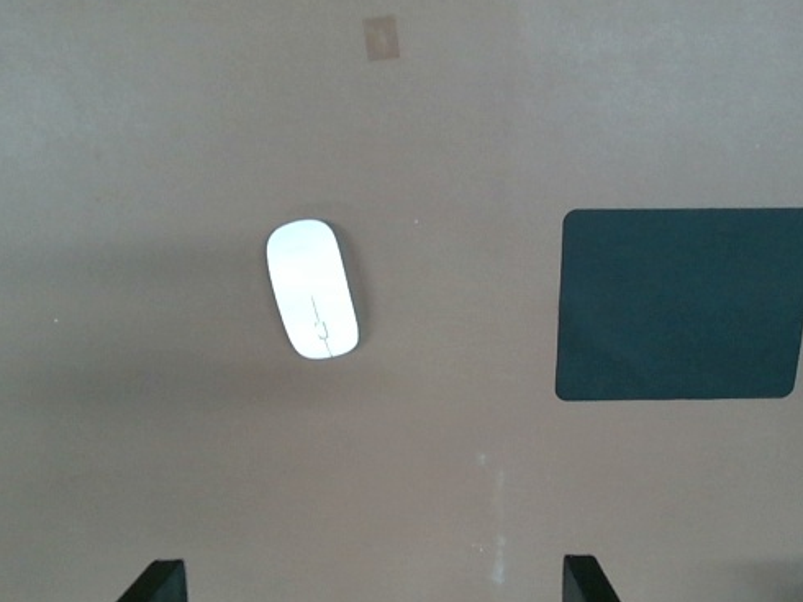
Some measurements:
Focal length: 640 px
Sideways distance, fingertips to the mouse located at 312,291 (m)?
left: 0.074
